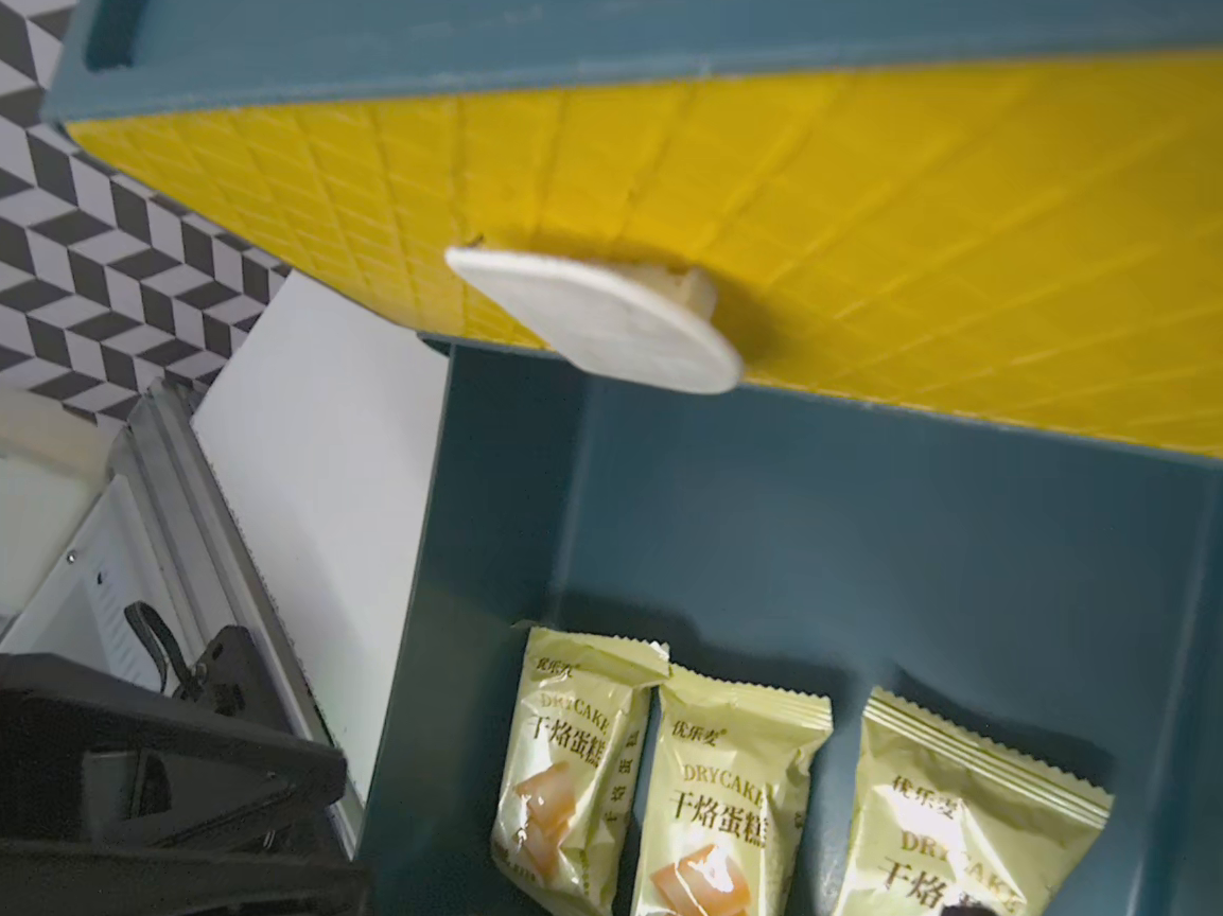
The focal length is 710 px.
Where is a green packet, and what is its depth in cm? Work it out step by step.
Position in the image: (587, 677)
Endpoints: (504, 768), (631, 793)
Span in the image = √((631 - 504)² + (793 - 768)²) = 129 px
True span ≈ 4.1 cm
Depth = focal length × true span / span in the image = 710 × 4.1 / 129 = 22.6 cm
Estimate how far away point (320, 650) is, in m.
0.39
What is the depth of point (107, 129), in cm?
9.8
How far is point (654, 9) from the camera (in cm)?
6.0
